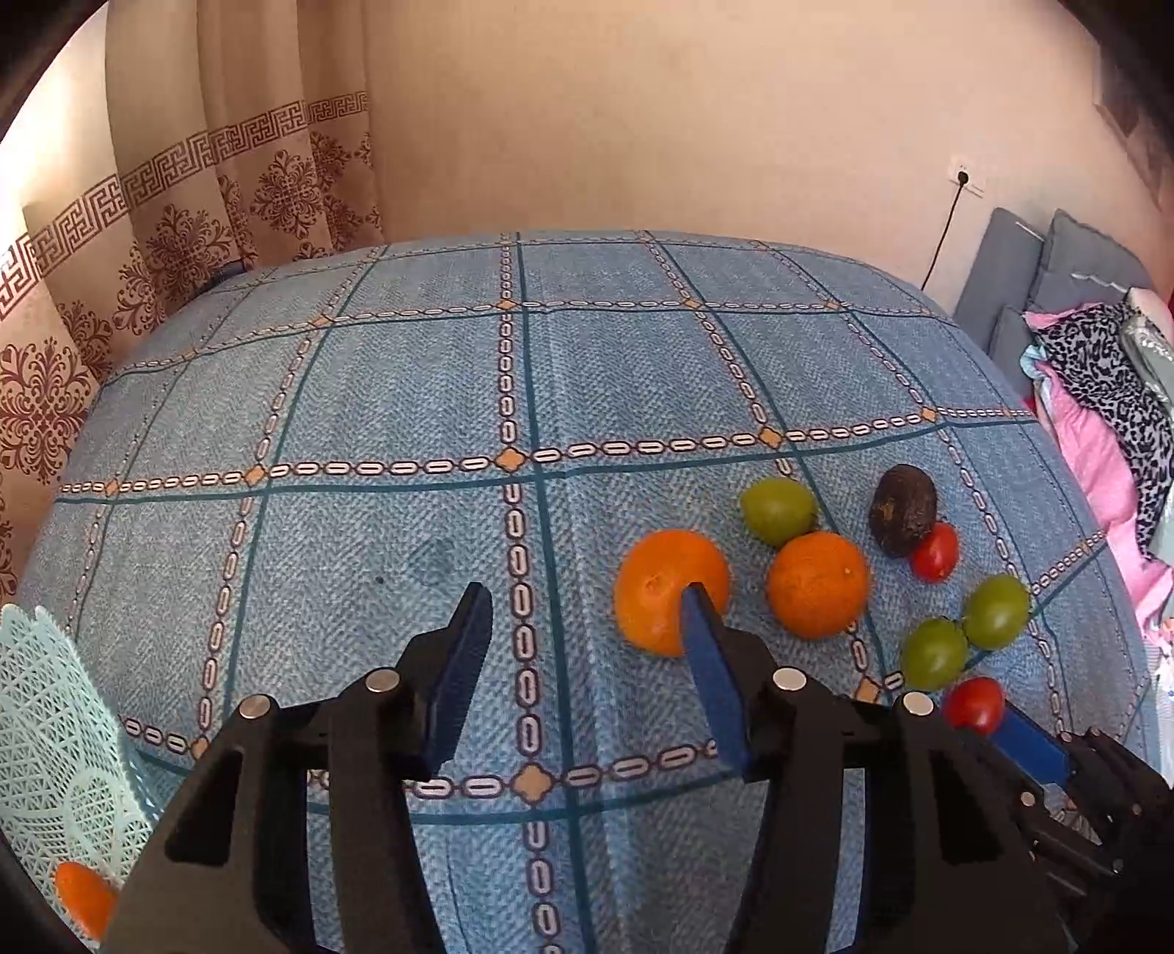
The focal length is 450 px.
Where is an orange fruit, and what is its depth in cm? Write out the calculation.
Pixel: (666, 561)
Endpoints: (624, 635), (713, 543)
Span in pixels = √((713 − 624)² + (635 − 543)²) = 128 px
Real span ≈ 3.9 cm
Depth = focal length × real span ÷ span in pixels = 450 × 3.9 ÷ 128 = 13.7 cm
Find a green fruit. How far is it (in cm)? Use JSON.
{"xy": [780, 511], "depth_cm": 16.1}
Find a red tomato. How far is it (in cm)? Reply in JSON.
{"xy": [935, 558], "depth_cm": 15.2}
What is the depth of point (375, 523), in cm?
17.1
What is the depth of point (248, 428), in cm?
19.5
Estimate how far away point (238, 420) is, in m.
0.198
